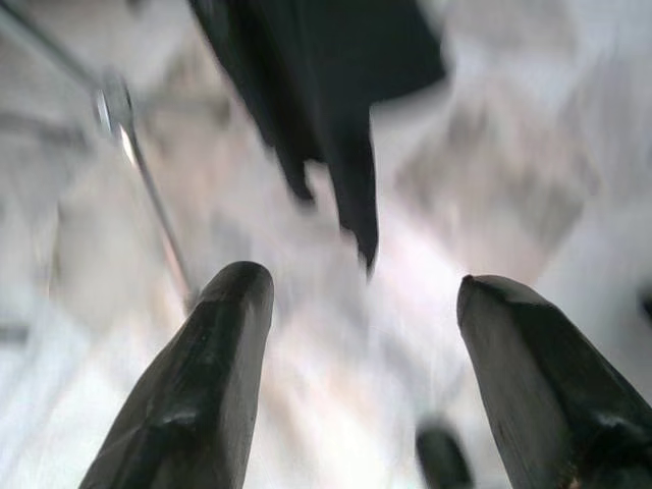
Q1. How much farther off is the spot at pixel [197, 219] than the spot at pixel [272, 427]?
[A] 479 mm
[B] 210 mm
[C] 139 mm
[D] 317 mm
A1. C

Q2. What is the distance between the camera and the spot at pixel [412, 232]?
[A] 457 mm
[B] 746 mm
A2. B

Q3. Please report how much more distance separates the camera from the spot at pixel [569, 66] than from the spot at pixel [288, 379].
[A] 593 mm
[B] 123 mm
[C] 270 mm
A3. B

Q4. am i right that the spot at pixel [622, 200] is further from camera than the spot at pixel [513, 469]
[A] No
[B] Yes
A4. B

